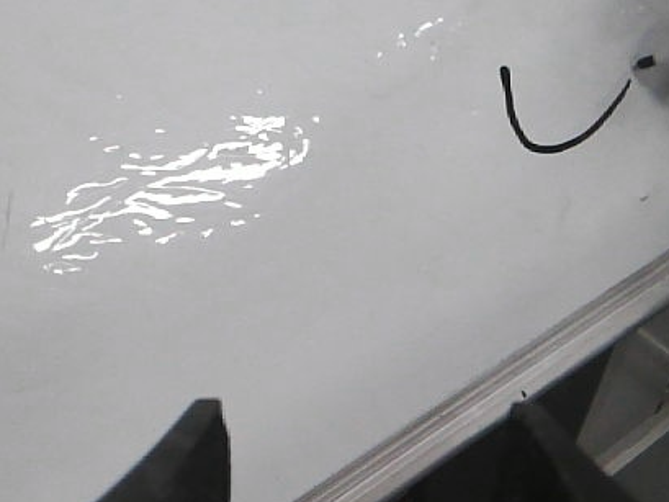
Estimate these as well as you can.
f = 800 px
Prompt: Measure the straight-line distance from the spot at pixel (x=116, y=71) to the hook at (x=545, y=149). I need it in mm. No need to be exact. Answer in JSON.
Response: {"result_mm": 162}

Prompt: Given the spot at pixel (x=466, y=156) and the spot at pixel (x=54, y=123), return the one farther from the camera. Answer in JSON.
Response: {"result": "spot at pixel (x=466, y=156)"}

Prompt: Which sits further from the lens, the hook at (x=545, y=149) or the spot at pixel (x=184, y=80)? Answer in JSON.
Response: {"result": "hook at (x=545, y=149)"}

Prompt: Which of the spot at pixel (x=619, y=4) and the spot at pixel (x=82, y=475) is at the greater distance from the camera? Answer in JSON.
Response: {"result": "spot at pixel (x=619, y=4)"}

